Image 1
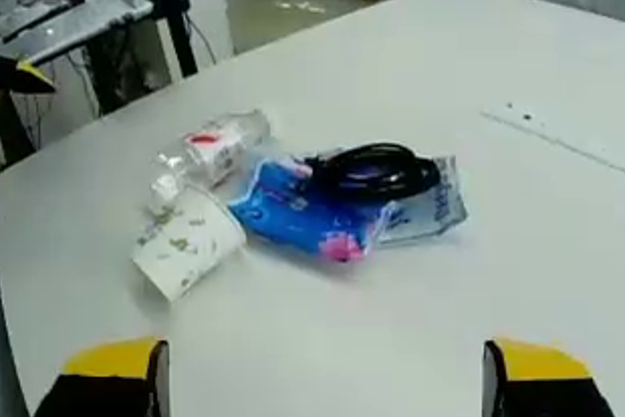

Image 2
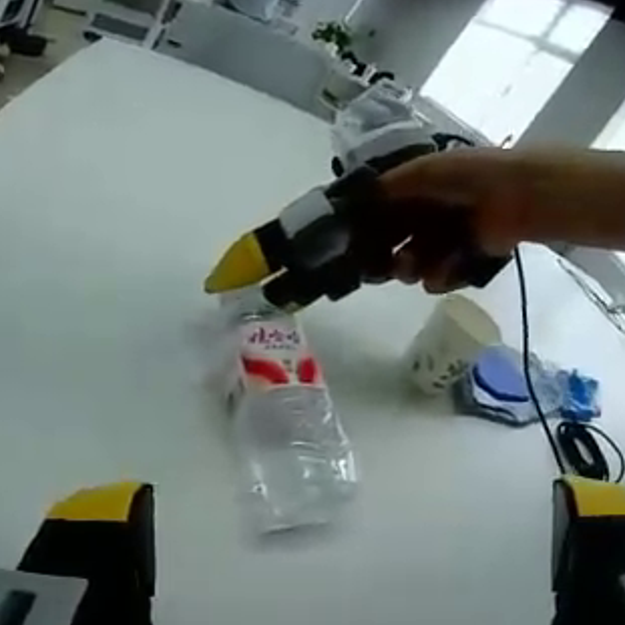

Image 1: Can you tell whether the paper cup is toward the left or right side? left
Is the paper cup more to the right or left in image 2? right
